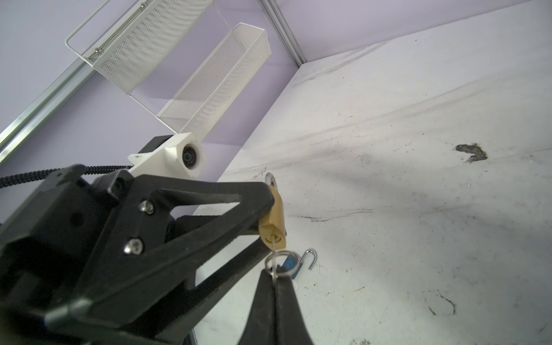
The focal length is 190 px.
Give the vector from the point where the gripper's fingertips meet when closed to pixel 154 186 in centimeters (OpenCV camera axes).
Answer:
(-6.4, -4.0, 1.2)

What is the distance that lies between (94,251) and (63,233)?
0.013 m

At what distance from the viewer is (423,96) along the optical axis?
31.8cm

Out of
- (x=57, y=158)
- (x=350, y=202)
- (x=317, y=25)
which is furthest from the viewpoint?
(x=317, y=25)

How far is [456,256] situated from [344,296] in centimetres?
12.3

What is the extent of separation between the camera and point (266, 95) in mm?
689

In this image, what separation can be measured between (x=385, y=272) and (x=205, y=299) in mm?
212

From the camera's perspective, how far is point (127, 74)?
0.379 meters

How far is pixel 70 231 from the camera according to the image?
0.079 m

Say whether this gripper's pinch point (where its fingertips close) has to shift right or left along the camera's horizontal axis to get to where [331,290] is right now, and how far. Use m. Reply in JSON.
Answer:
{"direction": "right", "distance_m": 0.076}

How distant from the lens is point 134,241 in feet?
0.271

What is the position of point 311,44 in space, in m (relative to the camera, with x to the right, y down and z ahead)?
(0.131, -0.387, 0.654)

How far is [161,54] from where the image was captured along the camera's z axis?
415mm

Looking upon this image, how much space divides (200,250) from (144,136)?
1.796 ft

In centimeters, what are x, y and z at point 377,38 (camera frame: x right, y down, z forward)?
(27.1, -31.2, 50.2)

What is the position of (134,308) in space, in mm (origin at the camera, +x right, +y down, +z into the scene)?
(-53, 51, 75)

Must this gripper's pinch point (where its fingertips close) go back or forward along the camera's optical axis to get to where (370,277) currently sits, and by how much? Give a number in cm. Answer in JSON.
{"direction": "forward", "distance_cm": 13.4}

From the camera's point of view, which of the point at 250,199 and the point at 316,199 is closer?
the point at 250,199

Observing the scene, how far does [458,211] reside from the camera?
212mm

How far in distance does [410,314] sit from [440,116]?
0.814ft

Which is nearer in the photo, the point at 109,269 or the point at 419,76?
the point at 109,269

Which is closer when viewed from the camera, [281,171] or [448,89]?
[448,89]

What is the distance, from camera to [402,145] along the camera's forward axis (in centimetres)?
29.4

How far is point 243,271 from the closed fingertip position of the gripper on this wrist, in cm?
1.7

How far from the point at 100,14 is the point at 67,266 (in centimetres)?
56.7

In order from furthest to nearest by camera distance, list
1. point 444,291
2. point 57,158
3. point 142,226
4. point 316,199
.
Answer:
1. point 57,158
2. point 316,199
3. point 444,291
4. point 142,226

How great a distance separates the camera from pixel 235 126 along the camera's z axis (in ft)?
2.141
